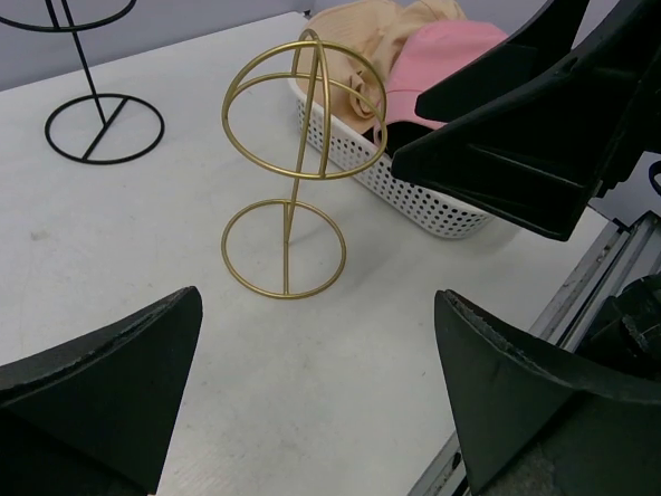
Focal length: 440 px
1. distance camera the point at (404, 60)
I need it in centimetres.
I'd say 49.8 cm.
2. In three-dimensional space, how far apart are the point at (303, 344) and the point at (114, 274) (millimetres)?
About 209 mm.
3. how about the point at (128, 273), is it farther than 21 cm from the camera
Yes.
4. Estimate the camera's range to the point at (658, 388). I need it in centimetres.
Its depth is about 6.8 cm.
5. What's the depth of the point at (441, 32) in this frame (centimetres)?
Depth: 49.4 cm.
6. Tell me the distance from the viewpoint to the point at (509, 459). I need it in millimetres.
Looks like 86 mm.
